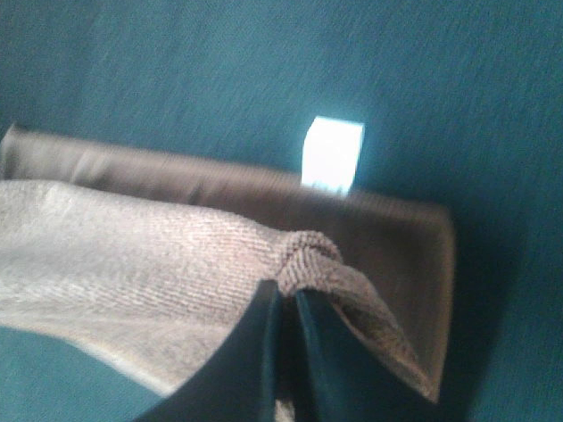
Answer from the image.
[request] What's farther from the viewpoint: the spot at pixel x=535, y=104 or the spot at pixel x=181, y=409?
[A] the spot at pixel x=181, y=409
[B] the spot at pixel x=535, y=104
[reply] B
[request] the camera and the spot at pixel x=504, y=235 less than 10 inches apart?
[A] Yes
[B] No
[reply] A
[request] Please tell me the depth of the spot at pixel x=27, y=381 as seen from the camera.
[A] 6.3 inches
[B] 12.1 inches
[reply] B
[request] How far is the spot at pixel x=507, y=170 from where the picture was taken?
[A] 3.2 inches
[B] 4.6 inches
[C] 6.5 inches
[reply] C
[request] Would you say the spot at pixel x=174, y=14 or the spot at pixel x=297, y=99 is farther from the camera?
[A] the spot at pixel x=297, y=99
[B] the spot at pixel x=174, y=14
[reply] B
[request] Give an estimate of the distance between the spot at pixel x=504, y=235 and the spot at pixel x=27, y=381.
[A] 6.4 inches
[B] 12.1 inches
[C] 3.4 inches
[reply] B
